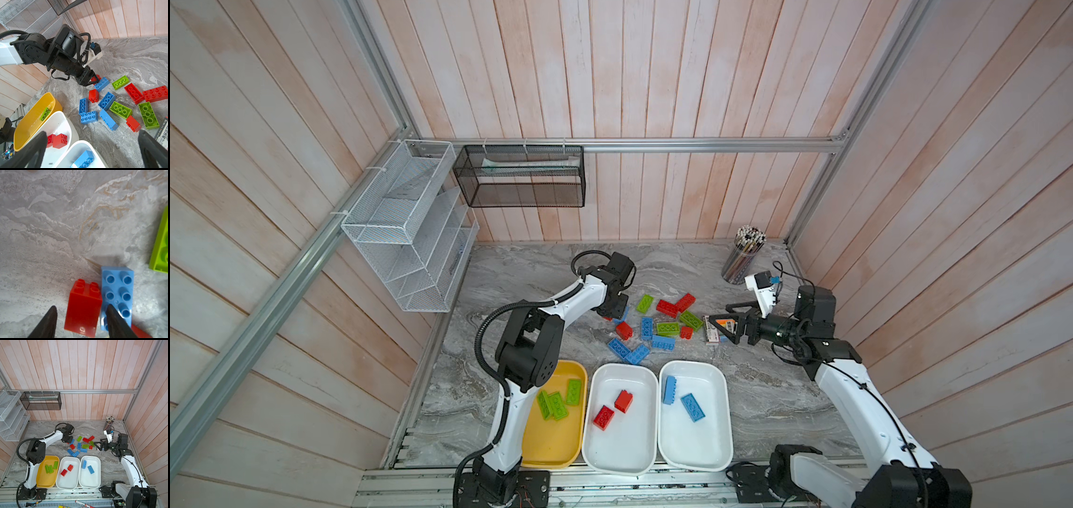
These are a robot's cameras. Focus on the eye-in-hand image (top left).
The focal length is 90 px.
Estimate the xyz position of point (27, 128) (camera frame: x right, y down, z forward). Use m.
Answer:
(-0.298, 0.221, 0.536)

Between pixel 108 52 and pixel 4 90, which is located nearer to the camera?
pixel 108 52

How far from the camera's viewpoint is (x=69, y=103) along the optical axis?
0.483 metres

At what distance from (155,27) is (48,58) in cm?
49.4

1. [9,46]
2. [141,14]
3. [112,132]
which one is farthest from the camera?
[141,14]

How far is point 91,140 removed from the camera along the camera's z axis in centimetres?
31.8

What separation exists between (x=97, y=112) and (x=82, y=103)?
7.5cm

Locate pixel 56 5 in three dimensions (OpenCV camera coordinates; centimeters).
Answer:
(-18.8, -51.7, 67.1)

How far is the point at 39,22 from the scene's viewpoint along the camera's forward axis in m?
0.657

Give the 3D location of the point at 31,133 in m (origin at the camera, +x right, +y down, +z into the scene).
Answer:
(-0.266, 0.237, 0.514)

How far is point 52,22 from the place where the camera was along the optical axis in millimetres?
705

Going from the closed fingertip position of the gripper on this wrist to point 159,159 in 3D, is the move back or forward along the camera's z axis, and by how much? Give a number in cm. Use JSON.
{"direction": "back", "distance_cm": 3.2}

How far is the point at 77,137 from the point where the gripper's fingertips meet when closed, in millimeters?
268

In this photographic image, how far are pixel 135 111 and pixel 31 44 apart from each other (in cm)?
34.2

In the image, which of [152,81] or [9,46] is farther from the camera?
[152,81]

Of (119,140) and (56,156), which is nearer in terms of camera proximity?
(119,140)

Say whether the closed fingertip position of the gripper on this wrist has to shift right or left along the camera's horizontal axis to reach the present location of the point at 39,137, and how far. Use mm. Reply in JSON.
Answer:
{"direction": "left", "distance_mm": 45}

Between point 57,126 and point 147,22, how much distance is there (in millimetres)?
617

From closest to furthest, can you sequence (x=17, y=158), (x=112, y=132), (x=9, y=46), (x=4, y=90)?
(x=17, y=158) < (x=9, y=46) < (x=112, y=132) < (x=4, y=90)

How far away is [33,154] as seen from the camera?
0.077 m

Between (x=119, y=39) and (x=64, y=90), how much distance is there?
435 millimetres

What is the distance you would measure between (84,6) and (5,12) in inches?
17.93

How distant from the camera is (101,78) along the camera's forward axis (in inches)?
17.66

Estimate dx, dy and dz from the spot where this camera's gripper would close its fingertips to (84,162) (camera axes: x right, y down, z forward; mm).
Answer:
(-3, 154, 170)

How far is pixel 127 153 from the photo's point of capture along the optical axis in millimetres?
244

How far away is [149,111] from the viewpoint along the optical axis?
0.837 feet

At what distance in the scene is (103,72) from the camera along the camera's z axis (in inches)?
18.34
